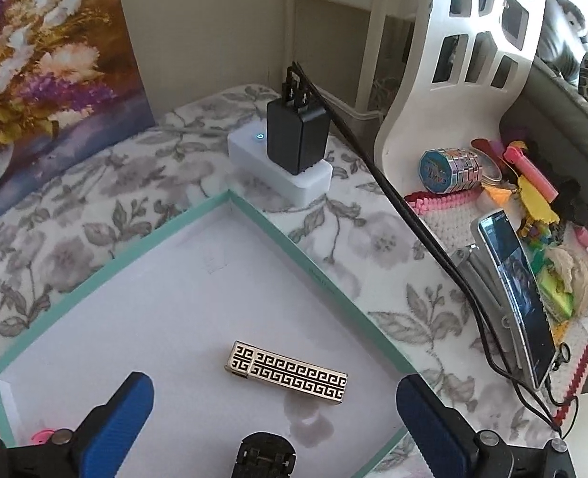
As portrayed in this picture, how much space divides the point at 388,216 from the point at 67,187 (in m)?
0.393

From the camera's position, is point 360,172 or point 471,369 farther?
point 360,172

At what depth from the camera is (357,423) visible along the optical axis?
0.171m

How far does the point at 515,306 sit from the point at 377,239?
5.62 inches

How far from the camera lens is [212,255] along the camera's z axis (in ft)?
0.792

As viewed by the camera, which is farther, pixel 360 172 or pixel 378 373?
pixel 360 172

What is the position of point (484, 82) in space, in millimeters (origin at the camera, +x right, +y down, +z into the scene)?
(300, -261, 343)

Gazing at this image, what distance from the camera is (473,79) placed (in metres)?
0.345

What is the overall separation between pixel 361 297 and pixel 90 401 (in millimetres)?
238

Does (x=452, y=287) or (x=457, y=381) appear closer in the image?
(x=457, y=381)

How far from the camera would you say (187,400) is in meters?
0.171

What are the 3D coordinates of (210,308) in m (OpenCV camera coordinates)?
(-0.064, 0.053, 0.214)

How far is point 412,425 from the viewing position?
0.081 m

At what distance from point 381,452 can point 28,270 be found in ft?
1.238

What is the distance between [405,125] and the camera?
0.291m

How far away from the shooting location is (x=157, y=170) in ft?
1.012

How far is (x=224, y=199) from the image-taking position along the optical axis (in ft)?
0.824

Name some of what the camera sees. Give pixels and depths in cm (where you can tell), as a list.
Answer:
- cable (400,202)
- phone (515,296): 19.3 cm
- gold patterned bar (287,371): 17.5 cm
- black adapter (296,137): 23.2 cm
